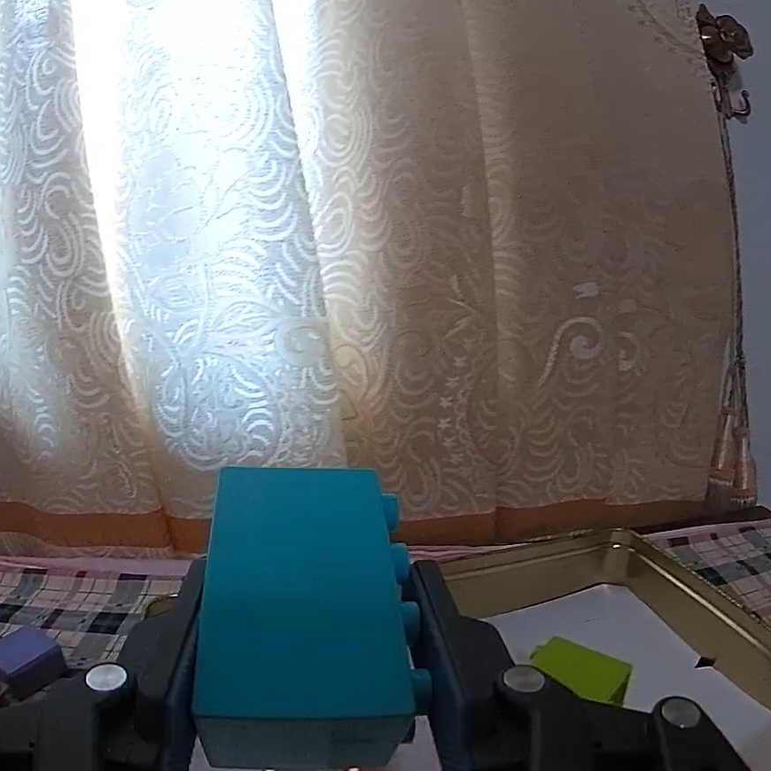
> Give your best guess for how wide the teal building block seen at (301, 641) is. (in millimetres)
39 mm, roughly.
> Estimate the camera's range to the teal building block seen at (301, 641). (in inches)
3.7 in.
